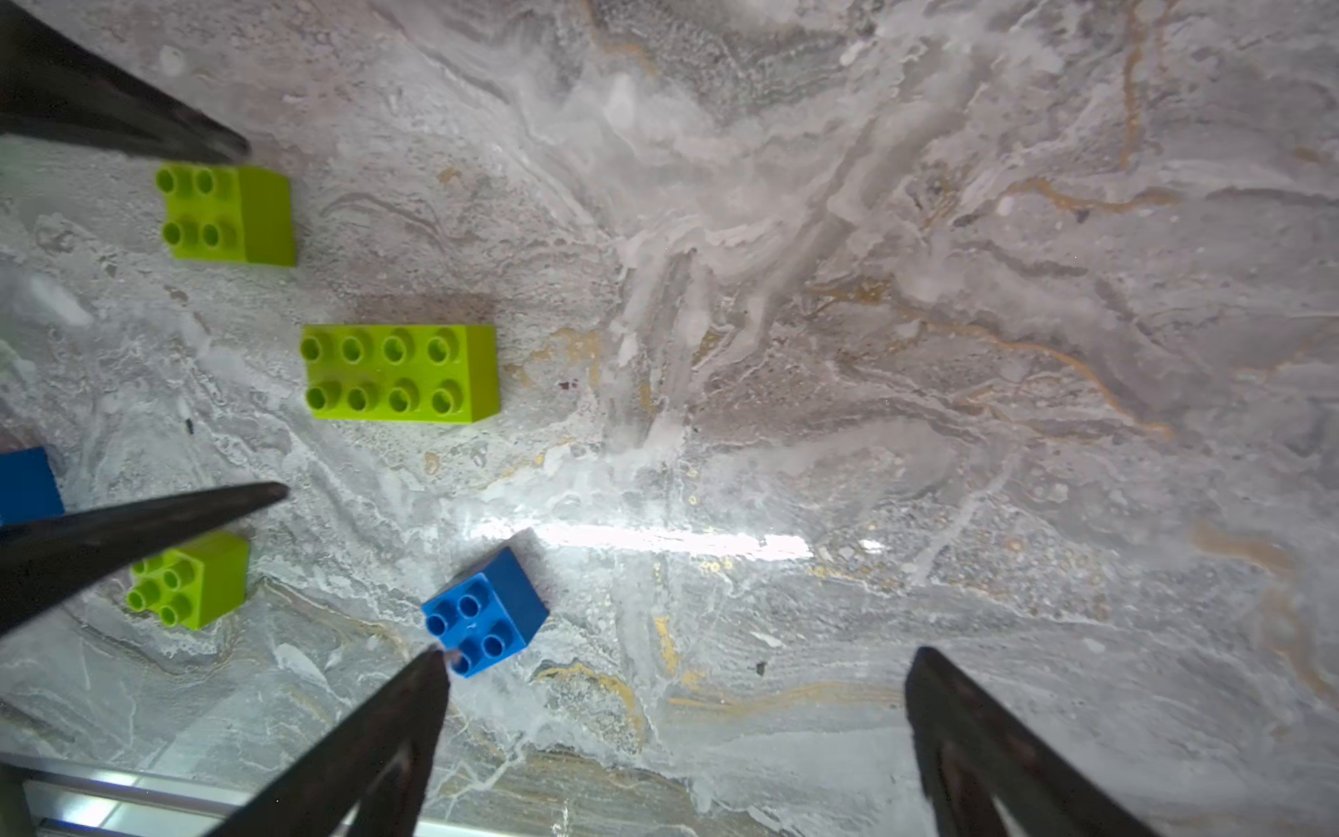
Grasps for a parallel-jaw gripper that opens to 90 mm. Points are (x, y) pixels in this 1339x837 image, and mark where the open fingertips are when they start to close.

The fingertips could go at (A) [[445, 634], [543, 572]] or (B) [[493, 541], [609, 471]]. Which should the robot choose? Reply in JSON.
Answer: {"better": "A", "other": "finger_hits_object"}

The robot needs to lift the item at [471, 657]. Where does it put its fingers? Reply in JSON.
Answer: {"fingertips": [[440, 512], [556, 687]]}

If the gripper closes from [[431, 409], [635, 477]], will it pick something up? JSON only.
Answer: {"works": false, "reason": "finger_hits_object"}

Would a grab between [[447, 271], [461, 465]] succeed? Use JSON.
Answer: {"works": true}

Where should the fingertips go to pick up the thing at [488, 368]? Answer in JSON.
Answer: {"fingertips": [[407, 290], [421, 441]]}

